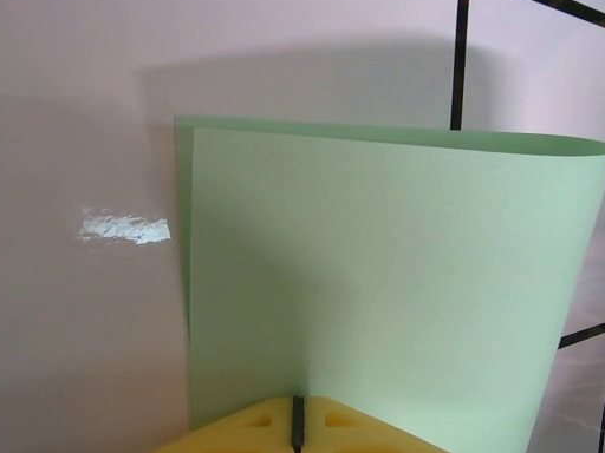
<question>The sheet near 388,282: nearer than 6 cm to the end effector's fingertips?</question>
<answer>yes</answer>
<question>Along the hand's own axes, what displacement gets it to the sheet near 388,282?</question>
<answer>right: 1.9 cm, up: 2.3 cm and forward: 1.5 cm</answer>
